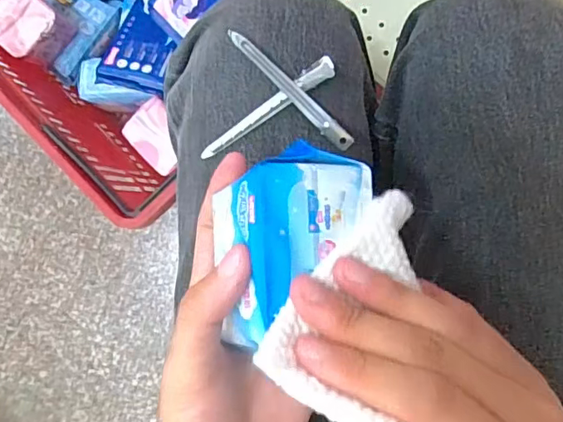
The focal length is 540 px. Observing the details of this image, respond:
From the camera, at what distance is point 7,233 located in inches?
31.05

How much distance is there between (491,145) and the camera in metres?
0.301

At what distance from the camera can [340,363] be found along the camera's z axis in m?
0.178

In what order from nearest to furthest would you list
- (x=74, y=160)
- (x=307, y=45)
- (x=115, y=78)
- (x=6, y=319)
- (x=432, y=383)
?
(x=432, y=383) → (x=307, y=45) → (x=74, y=160) → (x=115, y=78) → (x=6, y=319)

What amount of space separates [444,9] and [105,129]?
557 millimetres

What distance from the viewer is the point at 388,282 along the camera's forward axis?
192mm

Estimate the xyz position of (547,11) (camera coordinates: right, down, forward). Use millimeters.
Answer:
(145, -109, 293)

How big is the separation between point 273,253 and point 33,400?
73.4 centimetres

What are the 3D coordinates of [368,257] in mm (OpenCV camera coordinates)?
(33, 18, 202)

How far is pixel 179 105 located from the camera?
333mm

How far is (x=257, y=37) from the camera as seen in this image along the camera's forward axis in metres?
0.291

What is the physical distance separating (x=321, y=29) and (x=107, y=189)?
1.183 feet

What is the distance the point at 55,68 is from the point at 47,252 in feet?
0.857

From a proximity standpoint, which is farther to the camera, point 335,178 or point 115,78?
point 115,78

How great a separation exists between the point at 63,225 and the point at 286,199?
2.197 feet

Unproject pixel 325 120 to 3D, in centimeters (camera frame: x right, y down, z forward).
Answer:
(2.4, -4.9, 29.2)

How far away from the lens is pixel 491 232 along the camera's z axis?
31.5 centimetres

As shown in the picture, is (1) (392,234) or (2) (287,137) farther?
(2) (287,137)

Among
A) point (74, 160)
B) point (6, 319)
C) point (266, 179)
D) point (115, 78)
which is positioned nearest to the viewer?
point (266, 179)

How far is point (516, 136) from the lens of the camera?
0.967 ft

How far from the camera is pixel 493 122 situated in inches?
11.70

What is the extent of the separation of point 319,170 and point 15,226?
2.338 feet

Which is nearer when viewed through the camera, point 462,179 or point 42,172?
point 462,179
